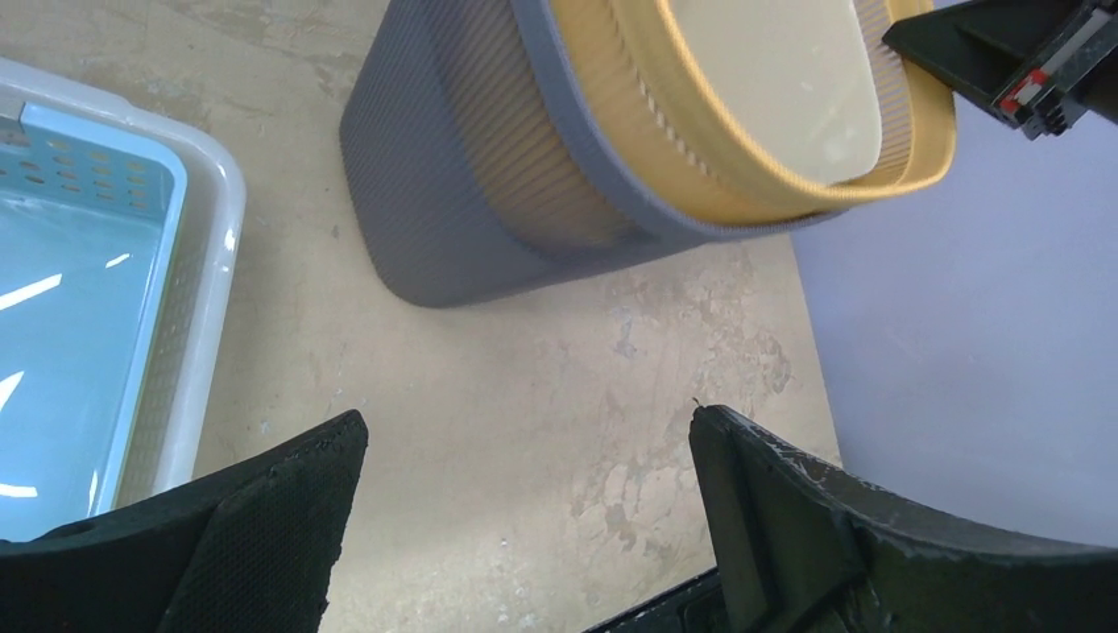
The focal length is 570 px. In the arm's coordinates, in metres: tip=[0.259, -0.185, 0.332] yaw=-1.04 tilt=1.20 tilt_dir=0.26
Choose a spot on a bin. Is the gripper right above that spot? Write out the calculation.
Bin: at (462, 172)
Going straight down, the gripper lands at: (304, 460)
Gap right in the picture: about 0.028 m
Gap up in the picture: about 0.147 m
Picture right, in the arm's axes = (cos(yaw), sin(yaw)) = (cos(-1.04), sin(-1.04)) = (0.506, -0.862)
Picture up, in the arm's axes = (-sin(yaw), cos(yaw)) = (0.862, 0.506)
Move = gap right * picture right + gap up * picture up = 0.028 * (0.506, -0.862) + 0.147 * (0.862, 0.506) = (0.141, 0.050) m
New position = tip + move = (0.259, -0.185) + (0.141, 0.050) = (0.400, -0.135) m
Length of the move = sqrt(0.141^2 + 0.050^2) = 0.150 m
Lined up (within 0.02 m)? 0.150 >= 0.02, so no
